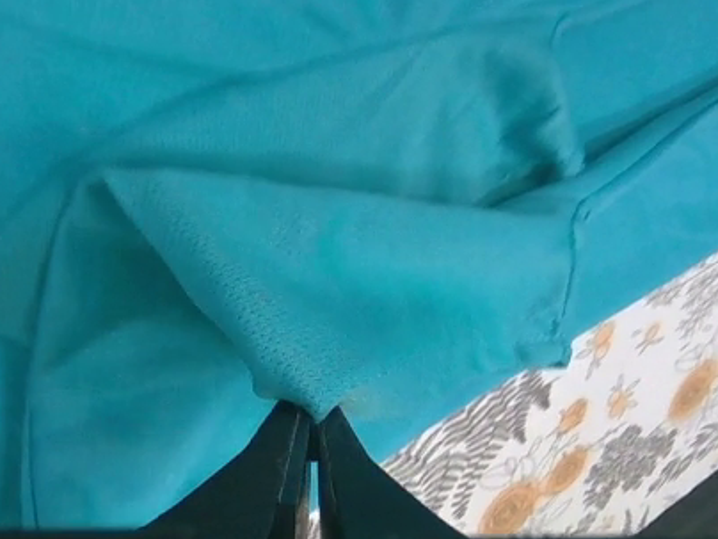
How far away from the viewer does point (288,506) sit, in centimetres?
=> 8.5 centimetres
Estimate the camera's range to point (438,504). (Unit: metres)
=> 0.297 metres
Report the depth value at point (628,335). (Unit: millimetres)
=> 335 millimetres
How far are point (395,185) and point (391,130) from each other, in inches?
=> 0.6 inches
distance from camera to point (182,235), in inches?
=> 5.9 inches
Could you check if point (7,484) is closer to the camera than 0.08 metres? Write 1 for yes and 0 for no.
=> 0
